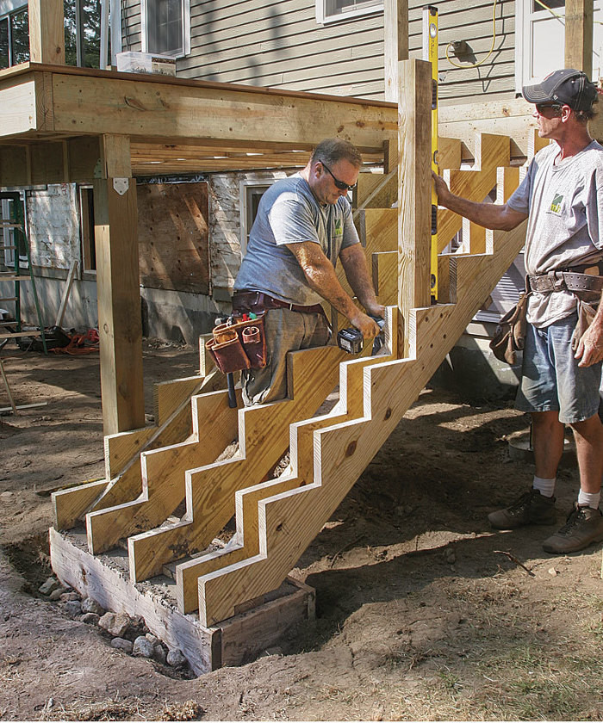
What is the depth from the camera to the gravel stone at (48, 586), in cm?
445.7
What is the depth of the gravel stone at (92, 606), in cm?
425.0
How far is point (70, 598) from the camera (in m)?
4.340
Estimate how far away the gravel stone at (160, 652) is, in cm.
368.5
